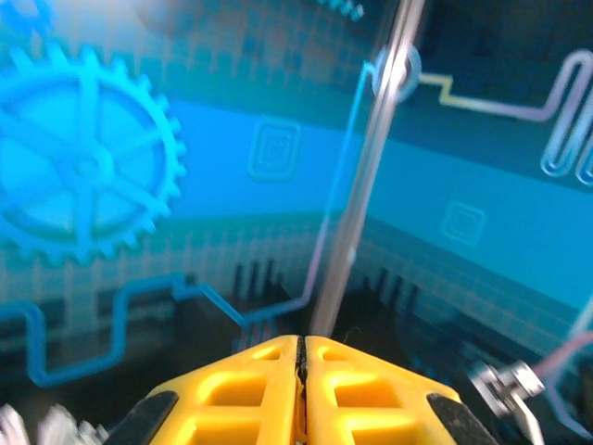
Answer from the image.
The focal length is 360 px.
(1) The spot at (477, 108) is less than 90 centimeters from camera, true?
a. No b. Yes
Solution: b.
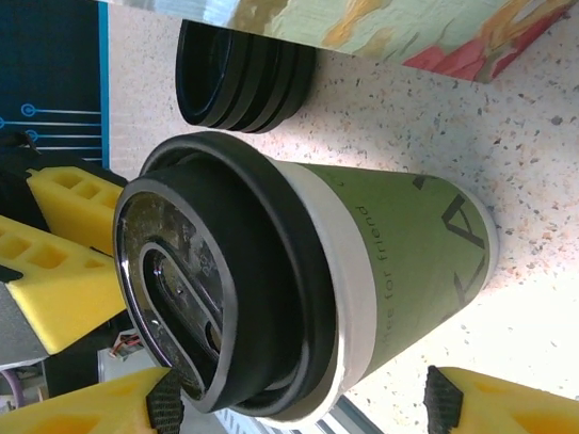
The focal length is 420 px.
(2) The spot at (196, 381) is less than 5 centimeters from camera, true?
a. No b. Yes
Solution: a.
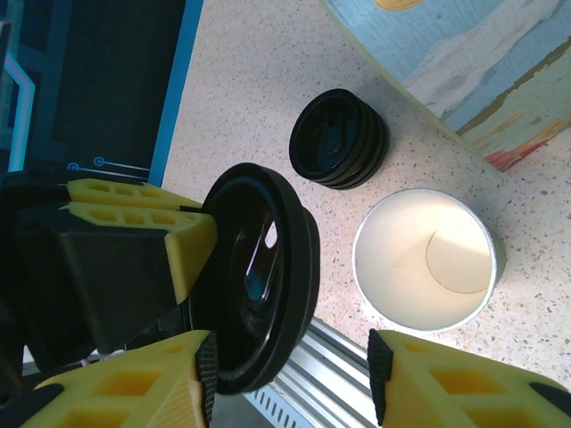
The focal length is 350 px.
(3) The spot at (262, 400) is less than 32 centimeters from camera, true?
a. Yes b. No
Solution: b.
